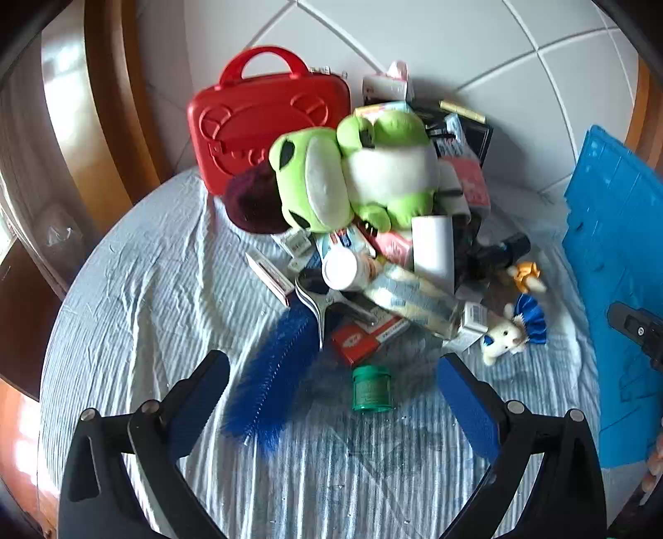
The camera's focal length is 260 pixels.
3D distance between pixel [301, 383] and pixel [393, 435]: 11.4 centimeters
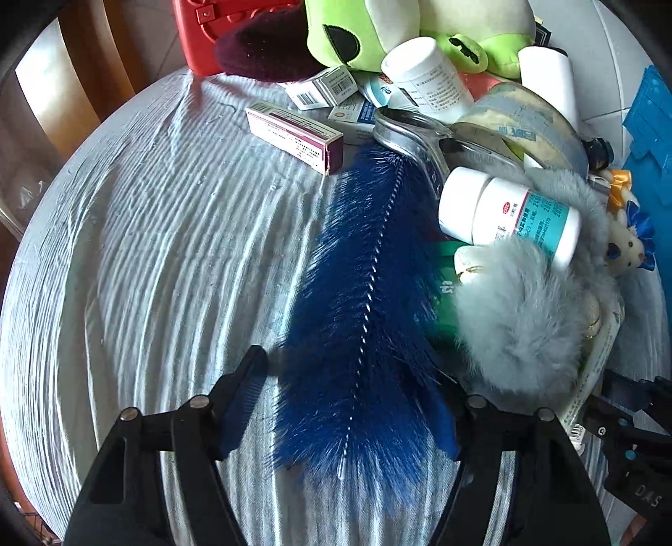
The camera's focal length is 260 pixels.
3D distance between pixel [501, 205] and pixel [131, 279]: 21.1 centimeters
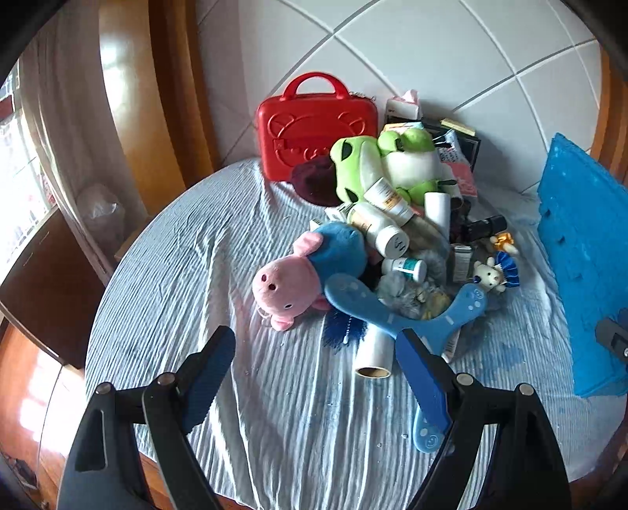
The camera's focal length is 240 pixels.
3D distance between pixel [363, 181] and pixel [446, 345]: 28.8 centimeters
